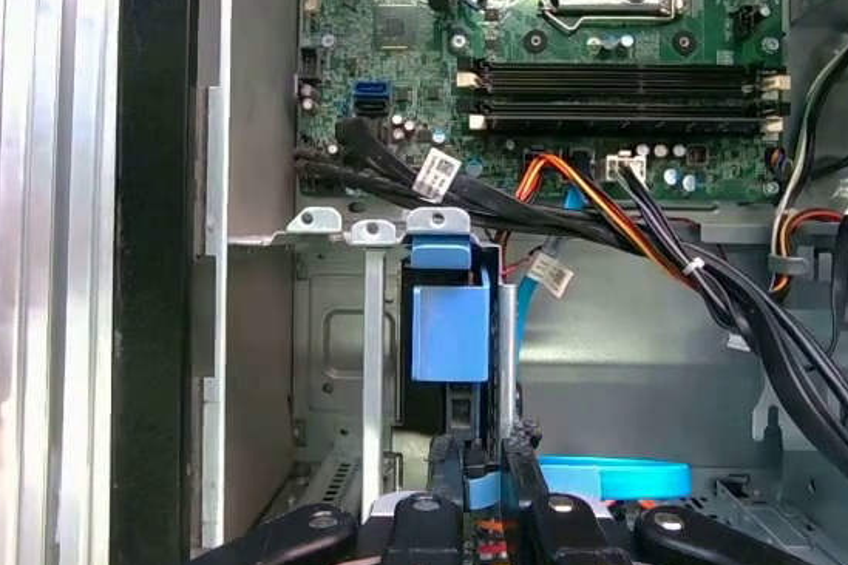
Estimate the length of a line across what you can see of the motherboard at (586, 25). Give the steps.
True size ≈ 24.3 cm
Opposite edges: (301, 25), (780, 25)
Size in pixels = 780 - 301 = 479 px
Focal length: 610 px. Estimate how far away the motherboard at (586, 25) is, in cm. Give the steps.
Depth = focal length · true size / size in pixels = 610 · 24.3 / 479 = 30.9 cm
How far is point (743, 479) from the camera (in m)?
0.316
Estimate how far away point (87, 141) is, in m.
0.334
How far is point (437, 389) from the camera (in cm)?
17.3
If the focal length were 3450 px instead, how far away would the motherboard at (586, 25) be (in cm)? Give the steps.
Depth = focal length · true size / size in pixels = 3450 · 24.3 / 479 = 175.0 cm
